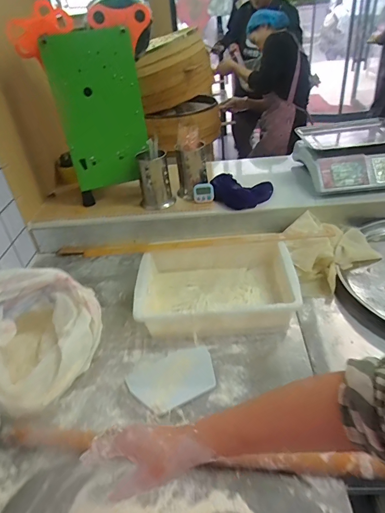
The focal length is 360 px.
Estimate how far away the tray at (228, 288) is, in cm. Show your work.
Endpoints: (133, 297), (300, 284)
Physical size ~ 42.4 cm
Size in pixels = sqrt((300 - 133)**2 + (297 - 284)**2) = 168 px
Distance from the camera = focal length * physical size / size in pixels = 360 * 42.4 / 168 = 90.9 cm
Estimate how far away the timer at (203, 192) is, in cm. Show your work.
Endpoints: (192, 193), (214, 193)
Physical size ~ 6.8 cm
Size in pixels = 214 - 192 = 22 px
Distance from the camera = focal length * physical size / size in pixels = 360 * 6.8 / 22 = 111.3 cm
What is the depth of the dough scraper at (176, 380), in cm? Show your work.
Endpoints: (131, 393), (210, 354)
Physical size ~ 18.9 cm
Size in pixels = sqrt((210 - 131)**2 + (393 - 354)**2) = 88 px
Distance from the camera = focal length * physical size / size in pixels = 360 * 18.9 / 88 = 77.3 cm
